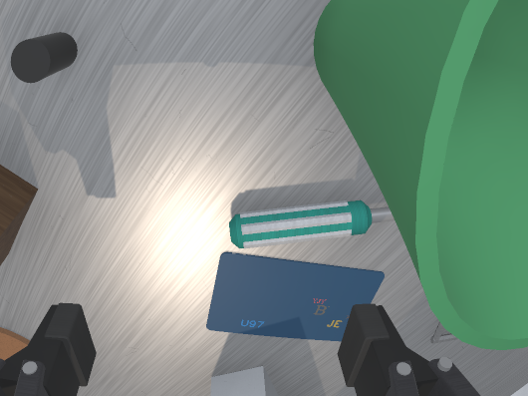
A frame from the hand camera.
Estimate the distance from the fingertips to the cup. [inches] 4.4 inches
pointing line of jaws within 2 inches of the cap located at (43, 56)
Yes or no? no
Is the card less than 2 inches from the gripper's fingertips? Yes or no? no
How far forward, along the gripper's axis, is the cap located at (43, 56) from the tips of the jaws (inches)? 1.0 inches
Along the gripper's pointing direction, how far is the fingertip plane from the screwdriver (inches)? 1.5 inches
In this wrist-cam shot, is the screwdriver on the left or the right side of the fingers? right
